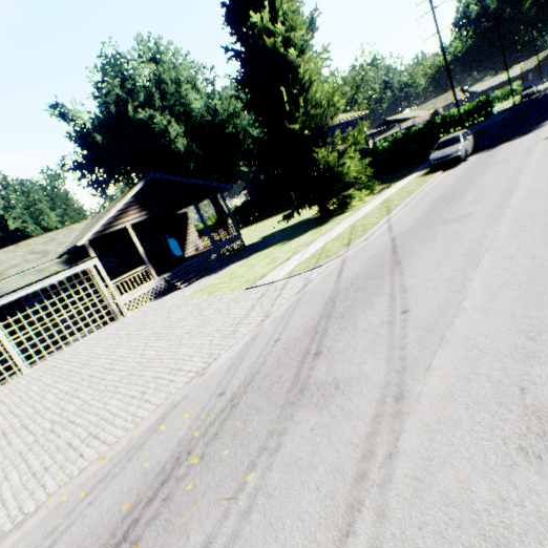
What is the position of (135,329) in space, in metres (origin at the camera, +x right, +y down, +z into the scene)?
(-6.01, 2.41, 14.38)

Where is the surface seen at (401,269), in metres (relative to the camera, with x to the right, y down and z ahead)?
(3.12, -0.10, 8.32)

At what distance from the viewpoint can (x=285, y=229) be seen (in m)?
25.7

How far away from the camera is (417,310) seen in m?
6.14

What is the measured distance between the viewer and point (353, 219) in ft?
55.5

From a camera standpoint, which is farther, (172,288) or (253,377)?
(172,288)

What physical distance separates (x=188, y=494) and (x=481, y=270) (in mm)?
6330

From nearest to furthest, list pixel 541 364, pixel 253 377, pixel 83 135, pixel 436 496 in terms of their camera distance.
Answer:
1. pixel 436 496
2. pixel 541 364
3. pixel 253 377
4. pixel 83 135

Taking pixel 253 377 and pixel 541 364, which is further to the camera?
pixel 253 377

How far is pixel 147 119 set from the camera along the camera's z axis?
102 feet

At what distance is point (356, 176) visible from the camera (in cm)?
2346

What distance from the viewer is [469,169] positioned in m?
17.3

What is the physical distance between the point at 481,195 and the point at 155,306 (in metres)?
15.3

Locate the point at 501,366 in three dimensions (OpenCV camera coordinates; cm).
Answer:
(273, 113, 407)

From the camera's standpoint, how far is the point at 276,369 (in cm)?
617

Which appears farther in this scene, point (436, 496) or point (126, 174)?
point (126, 174)

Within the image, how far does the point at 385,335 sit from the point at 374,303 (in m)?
1.41

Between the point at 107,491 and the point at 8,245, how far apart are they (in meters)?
73.4

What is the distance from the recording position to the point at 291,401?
16.6 feet

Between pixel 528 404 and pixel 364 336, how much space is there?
108 inches

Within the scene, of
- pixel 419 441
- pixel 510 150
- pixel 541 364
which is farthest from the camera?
pixel 510 150

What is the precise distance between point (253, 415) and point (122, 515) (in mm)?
2104

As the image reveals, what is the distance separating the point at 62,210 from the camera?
218 ft
